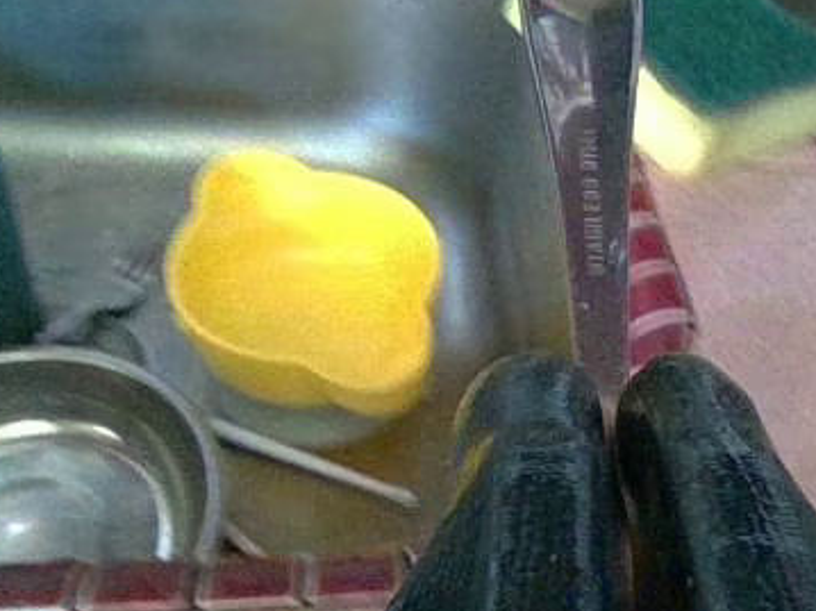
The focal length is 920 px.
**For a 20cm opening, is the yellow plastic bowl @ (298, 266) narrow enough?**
yep

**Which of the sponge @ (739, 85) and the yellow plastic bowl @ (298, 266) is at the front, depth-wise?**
sponge

